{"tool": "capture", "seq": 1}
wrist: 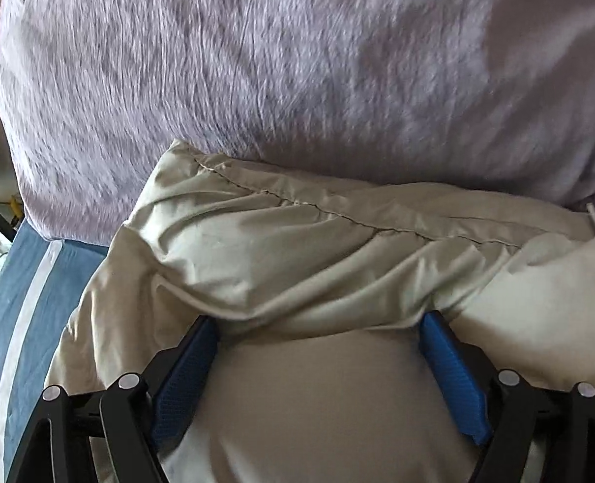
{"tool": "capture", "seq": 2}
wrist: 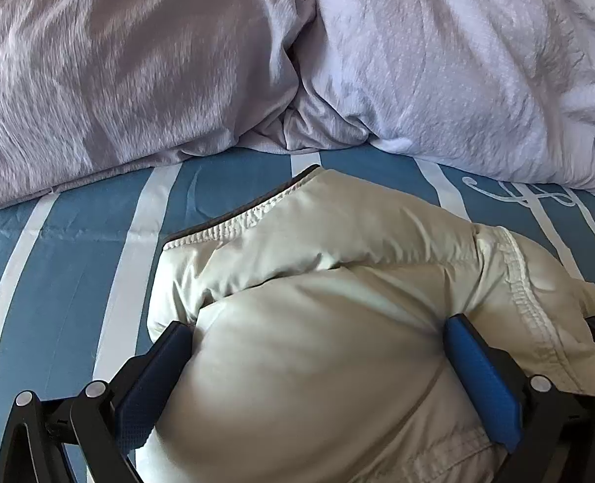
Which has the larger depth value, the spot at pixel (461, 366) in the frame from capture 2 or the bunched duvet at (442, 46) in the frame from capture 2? The bunched duvet at (442, 46) in the frame from capture 2.
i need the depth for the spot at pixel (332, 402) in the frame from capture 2 3.5 inches.
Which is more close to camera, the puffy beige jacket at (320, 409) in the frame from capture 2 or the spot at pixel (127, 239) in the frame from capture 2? The puffy beige jacket at (320, 409) in the frame from capture 2.
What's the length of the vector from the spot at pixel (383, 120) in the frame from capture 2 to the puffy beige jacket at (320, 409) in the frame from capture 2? 8.8 inches.
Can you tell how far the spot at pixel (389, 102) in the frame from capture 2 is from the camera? 8.9 inches.
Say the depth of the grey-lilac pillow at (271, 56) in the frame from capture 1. 4.4 inches.
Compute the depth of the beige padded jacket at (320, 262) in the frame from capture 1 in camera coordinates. 4.4 inches.
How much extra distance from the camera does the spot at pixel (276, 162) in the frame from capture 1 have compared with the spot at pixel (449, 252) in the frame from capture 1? 1.8 inches.
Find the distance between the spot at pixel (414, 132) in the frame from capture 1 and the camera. 5.1 inches.
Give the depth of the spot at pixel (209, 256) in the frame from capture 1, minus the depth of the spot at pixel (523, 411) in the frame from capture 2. 2.4 inches.
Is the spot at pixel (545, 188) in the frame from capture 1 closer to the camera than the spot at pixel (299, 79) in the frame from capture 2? Yes.
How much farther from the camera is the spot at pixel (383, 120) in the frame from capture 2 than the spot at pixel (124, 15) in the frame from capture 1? 5.1 inches.
